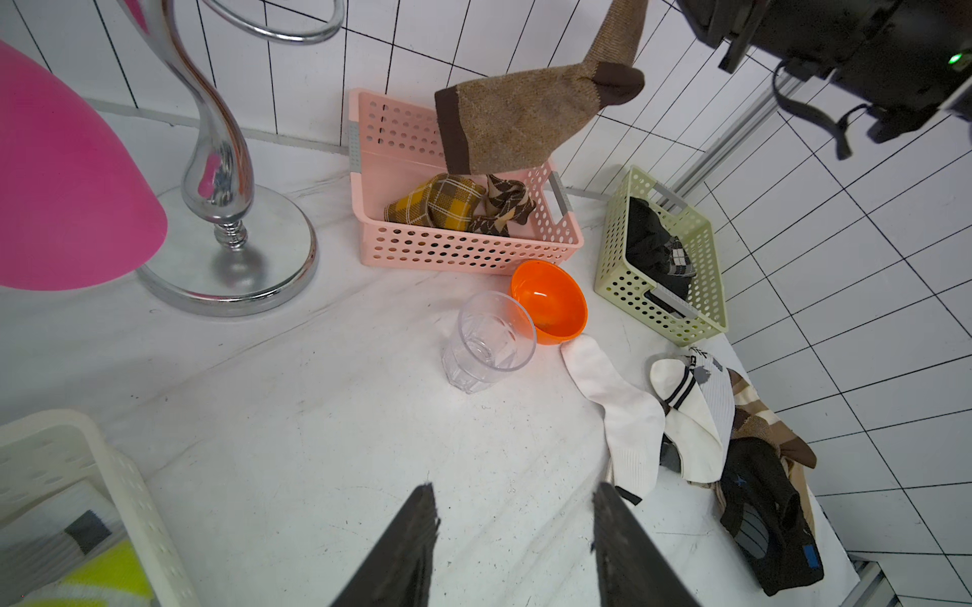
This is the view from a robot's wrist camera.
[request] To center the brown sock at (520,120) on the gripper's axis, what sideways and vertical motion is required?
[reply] Right: 0.7 inches, up: 3.5 inches
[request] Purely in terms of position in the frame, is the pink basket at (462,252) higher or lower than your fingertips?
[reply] Higher
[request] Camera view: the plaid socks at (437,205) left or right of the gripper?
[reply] Left
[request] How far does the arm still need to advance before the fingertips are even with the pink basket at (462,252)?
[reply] 13.5 inches
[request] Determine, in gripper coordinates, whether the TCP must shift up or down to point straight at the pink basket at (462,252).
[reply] Down
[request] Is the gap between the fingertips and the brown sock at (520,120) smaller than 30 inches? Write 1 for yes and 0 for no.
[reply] 1
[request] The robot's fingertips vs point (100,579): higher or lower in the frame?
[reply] Higher
